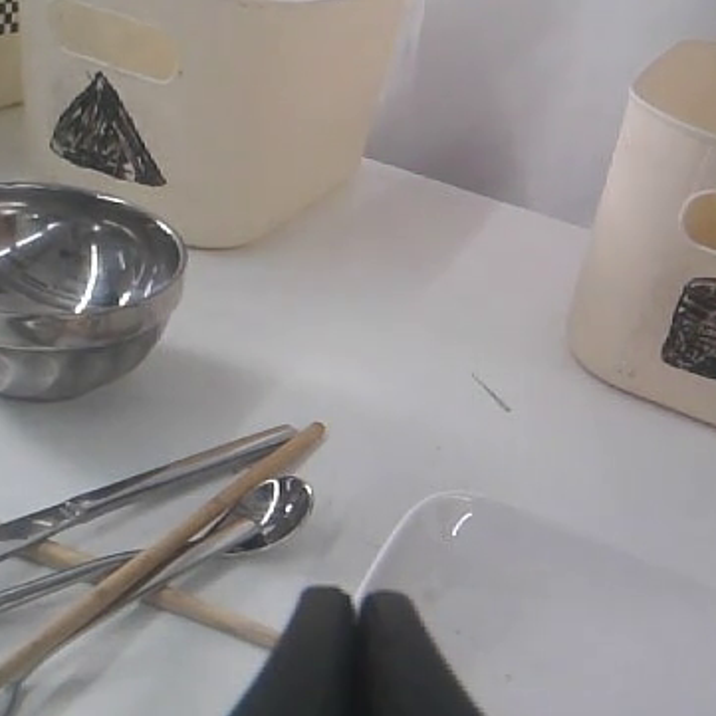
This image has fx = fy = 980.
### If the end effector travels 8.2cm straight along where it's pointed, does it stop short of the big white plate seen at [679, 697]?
Yes

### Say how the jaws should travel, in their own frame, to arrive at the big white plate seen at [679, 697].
Right 116mm, down 151mm and forward 187mm

